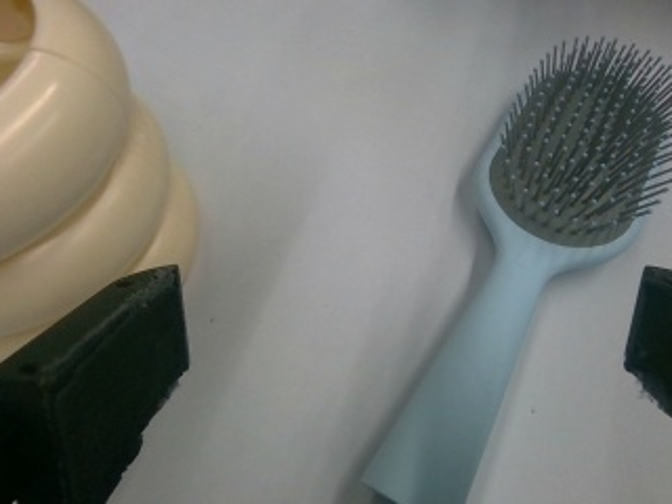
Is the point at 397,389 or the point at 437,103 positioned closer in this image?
the point at 397,389

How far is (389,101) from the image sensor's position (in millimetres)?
241

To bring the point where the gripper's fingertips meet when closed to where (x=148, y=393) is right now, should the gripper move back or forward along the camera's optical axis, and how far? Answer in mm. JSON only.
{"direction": "back", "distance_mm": 37}

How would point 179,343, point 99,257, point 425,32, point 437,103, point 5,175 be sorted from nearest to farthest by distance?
1. point 179,343
2. point 5,175
3. point 99,257
4. point 437,103
5. point 425,32

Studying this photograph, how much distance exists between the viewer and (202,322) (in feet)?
0.61

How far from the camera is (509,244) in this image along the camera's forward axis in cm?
17.5

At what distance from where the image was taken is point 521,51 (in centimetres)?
25.6

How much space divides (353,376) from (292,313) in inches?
1.40

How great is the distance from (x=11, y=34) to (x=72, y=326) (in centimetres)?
13.4

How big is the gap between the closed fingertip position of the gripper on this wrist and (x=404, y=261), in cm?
8.4

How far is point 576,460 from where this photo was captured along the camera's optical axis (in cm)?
15.5

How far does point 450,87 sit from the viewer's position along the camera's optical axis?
24.5 cm

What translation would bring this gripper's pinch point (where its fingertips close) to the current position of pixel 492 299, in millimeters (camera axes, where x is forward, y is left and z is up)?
(53, -41, -10)

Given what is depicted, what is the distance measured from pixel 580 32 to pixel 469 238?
164 mm

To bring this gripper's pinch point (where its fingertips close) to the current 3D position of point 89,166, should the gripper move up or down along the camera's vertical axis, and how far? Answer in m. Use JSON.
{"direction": "up", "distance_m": 0.029}

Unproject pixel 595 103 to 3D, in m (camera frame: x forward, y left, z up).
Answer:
(0.185, -0.110, 0.063)

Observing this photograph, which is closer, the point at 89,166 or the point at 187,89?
the point at 89,166

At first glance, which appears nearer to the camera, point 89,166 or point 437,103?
point 89,166

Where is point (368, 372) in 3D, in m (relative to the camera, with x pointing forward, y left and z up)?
(0.174, -0.013, -0.046)

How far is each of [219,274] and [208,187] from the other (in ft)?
0.15

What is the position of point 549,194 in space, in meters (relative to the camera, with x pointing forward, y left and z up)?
(0.175, -0.084, 0.023)

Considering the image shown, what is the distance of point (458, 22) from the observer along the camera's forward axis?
270mm

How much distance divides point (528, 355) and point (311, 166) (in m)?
0.13

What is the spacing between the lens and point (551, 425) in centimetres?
16.1

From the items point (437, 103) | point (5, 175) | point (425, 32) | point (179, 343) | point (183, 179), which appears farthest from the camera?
point (425, 32)

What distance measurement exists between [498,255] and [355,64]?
144 millimetres

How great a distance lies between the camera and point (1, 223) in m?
0.11
